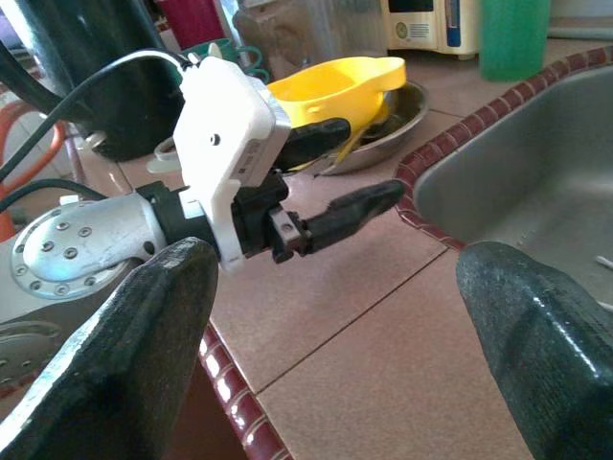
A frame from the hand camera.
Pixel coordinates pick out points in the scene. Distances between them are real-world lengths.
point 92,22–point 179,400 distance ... 47.2 cm
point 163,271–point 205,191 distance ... 10.5 cm
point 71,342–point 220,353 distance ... 16.4 cm
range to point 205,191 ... 17.6 cm
